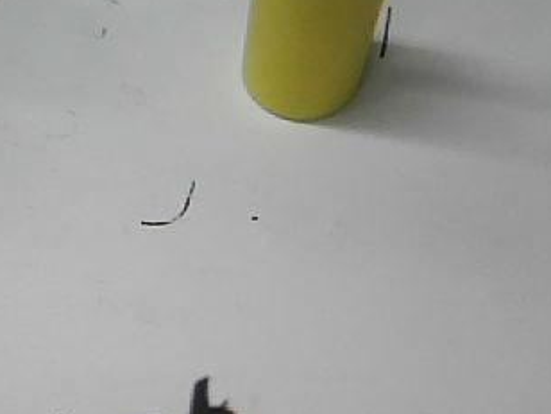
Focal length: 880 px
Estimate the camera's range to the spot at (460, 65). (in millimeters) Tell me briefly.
Maybe 506 mm.
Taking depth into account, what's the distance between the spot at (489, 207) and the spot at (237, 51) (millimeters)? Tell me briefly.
About 158 mm.
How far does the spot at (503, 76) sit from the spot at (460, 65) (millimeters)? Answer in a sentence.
It comes to 23 mm.
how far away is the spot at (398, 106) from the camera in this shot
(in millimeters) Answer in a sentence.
I'd say 486 mm.
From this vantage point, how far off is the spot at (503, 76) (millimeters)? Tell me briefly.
Close to 504 mm.
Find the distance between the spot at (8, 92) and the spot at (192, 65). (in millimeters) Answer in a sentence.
It comes to 101 mm.
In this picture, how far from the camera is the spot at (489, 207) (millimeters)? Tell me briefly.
Estimated at 459 mm.
